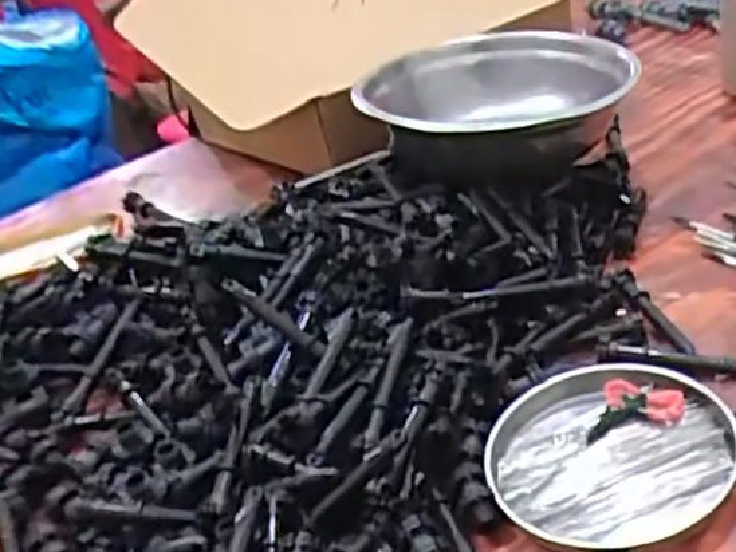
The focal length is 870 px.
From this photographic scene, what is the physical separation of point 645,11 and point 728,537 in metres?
0.754

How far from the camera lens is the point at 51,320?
0.679 m

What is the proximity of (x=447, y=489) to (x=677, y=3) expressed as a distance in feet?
2.400

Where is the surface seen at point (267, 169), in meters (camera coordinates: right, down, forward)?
(-0.093, -0.102, 0.907)

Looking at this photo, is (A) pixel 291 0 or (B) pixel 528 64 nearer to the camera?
(B) pixel 528 64

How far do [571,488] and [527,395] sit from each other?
0.232 ft

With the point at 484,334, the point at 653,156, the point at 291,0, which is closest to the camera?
the point at 484,334

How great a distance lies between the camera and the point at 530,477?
45.6 cm

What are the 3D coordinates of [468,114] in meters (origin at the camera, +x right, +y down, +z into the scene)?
(0.093, -0.142, 0.788)

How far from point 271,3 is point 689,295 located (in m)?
0.551

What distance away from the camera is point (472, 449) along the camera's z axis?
47.4cm

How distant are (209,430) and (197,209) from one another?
1.609ft

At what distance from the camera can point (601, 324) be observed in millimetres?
538

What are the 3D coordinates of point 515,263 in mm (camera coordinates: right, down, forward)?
(100, -8, 582)

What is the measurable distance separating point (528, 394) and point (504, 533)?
3.67 inches

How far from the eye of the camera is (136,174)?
0.973 meters

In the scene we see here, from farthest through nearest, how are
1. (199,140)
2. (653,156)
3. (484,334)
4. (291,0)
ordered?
(199,140), (291,0), (653,156), (484,334)

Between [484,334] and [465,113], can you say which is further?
[465,113]

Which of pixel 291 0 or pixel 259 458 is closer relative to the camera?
pixel 259 458

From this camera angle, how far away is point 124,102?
277.8cm

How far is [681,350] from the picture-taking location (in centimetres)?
50.9

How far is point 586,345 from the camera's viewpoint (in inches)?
20.83

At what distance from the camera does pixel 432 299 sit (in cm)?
56.4
